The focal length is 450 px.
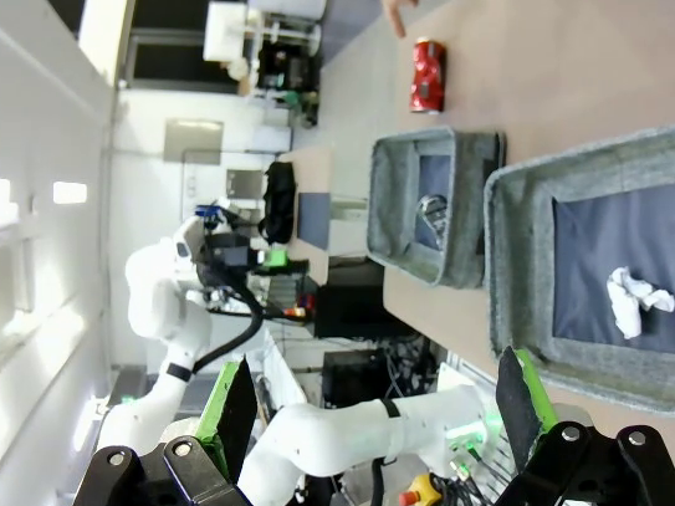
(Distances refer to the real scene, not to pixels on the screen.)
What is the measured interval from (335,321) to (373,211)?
1159 mm

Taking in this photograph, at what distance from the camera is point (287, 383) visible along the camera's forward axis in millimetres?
2461

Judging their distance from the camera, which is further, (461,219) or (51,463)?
(51,463)

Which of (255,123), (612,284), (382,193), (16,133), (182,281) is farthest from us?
(255,123)

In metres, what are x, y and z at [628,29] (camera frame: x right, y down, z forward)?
(0.300, -0.231, 0.359)

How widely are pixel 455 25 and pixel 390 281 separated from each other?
528 mm

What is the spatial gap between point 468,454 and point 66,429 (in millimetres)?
4089

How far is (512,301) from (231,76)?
5.654m

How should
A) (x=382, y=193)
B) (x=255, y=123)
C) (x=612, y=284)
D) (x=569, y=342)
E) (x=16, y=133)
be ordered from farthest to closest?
(x=255, y=123)
(x=16, y=133)
(x=382, y=193)
(x=569, y=342)
(x=612, y=284)

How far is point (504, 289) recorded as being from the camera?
1.616ft

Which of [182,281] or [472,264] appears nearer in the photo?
[472,264]

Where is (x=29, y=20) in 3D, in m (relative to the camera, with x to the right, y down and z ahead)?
(-2.332, -1.737, 2.520)

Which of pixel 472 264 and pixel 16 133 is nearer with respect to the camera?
pixel 472 264

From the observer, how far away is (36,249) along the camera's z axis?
3.224m

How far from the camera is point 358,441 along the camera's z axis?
737 mm

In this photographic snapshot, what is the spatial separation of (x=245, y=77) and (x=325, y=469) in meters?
5.306

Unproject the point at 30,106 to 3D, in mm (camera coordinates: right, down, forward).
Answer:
(-2497, -1178, 2948)

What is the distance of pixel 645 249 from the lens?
35.9 cm

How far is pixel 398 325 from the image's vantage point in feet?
6.629

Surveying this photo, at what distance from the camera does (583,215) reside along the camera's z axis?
0.439 metres

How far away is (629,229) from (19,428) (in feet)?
11.401

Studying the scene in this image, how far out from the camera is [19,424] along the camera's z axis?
2456 mm

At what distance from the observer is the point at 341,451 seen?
706mm
